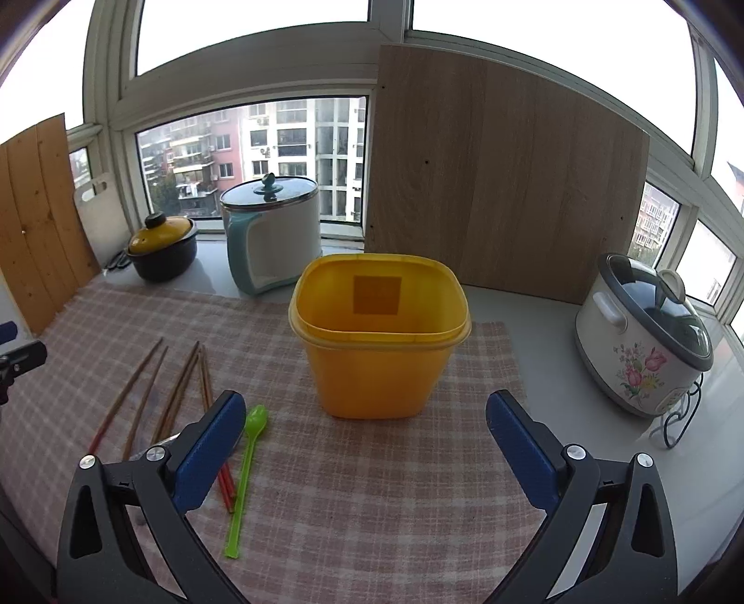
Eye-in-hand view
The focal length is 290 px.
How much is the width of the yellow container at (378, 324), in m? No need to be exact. Best guess: 0.12 metres.
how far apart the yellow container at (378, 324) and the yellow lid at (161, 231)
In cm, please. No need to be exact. It comes to 45 centimetres.
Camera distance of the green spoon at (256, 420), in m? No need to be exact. Somewhere near 0.26 metres.
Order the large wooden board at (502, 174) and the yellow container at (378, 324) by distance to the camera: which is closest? That's the yellow container.
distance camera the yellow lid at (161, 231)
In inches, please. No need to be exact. Roughly 17 inches.
